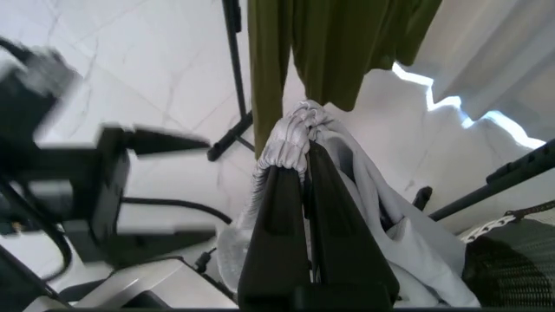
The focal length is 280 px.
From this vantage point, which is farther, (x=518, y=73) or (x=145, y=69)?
(x=145, y=69)

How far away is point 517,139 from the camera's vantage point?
3.794 feet

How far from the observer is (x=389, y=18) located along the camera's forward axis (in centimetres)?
51.8

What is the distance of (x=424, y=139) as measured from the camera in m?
1.14

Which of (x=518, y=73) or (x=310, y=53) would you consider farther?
(x=518, y=73)

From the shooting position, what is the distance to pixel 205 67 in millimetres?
1292

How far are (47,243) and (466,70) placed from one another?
5.407ft

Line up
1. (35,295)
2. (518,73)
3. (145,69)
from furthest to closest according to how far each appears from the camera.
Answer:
(145,69), (518,73), (35,295)

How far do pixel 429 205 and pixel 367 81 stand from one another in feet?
1.98

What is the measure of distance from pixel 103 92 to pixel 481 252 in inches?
61.27

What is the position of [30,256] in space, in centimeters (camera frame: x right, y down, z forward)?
(-79.6, 33.2, 88.8)

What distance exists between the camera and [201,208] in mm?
989

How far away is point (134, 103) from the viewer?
119.3 centimetres

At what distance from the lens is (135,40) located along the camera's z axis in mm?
1364

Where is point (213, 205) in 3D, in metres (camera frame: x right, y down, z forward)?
(-0.223, 0.183, 1.003)

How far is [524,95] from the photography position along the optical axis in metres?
1.07

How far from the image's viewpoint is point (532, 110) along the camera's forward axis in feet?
3.56

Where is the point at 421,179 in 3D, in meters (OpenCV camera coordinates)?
(0.553, 0.095, 1.052)

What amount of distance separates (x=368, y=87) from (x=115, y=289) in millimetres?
1184

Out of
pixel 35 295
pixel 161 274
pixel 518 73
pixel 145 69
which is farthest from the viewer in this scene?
pixel 145 69

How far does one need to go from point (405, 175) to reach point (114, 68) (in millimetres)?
1345

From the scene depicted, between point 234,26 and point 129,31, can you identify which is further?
point 129,31

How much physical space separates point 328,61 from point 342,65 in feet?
0.10
